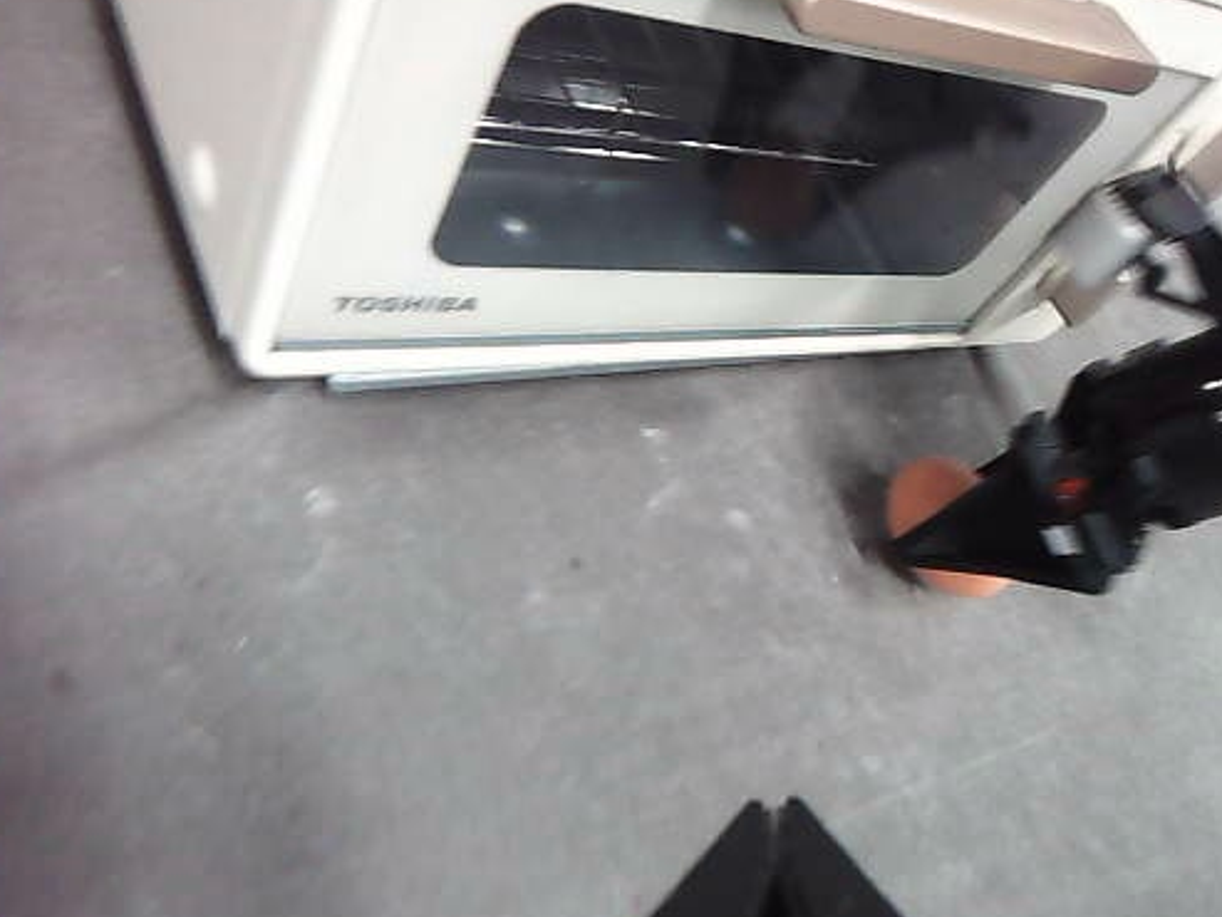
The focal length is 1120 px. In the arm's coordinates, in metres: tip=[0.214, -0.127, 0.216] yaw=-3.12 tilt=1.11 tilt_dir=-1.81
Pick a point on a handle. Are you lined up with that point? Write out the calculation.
Handle: at (925, 11)
Where the gripper would land if lowered straight down: below the picture
Offset right in the picture ≈ 0.033 m
Offset up in the picture ≈ 0.207 m
Picture right, in the arm's axes = (cos(yaw), sin(yaw)) = (cos(-3.12), sin(-3.12)) = (-1.000, -0.022)
Picture up, in the arm's axes = (-sin(yaw), cos(yaw)) = (0.022, -1.000)
Move = offset right * picture right + offset up * picture up = 0.033 * (-1.000, -0.022) + 0.207 * (0.022, -1.000) = (-0.028, -0.208) m
Goal = tip + move = (0.214, -0.127) + (-0.028, -0.208) = (0.186, -0.335) m
Distance to move = sqrt((-0.028)^2 + (-0.208)^2) = 0.210 m
Lined up (within 0.02 m)? 0.210 >= 0.02, so no
